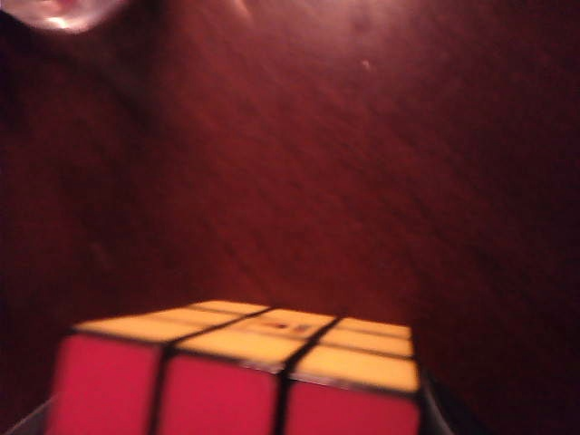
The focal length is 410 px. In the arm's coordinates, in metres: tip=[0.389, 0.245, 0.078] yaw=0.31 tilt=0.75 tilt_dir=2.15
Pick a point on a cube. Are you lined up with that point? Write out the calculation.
Cube: at (246, 372)
Spot straight below the gripper: (256, 376)
Offset right in the picture ≈ 0.011 m (measured in the arm's xy plane; from this camera angle, the point appears left of the landing spot)
Offset up in the picture ≈ 0.008 m
Picture right, in the arm's axes = (cos(yaw), sin(yaw)) = (cos(0.31), sin(0.31)) = (0.952, 0.305)
Picture up, in the arm's axes = (-sin(yaw), cos(yaw)) = (-0.305, 0.952)
Move = offset right × picture right + offset up × picture up = 0.011 × (0.952, 0.305) + 0.008 × (-0.305, 0.952) = (0.008, 0.011) m
Goal = tip + move = (0.389, 0.245) + (0.008, 0.011) = (0.397, 0.256) m
Distance to move = √(0.008² + 0.011²) = 0.014 m
Lined up (within 0.02 m)? 0.014 < 0.02, so yes
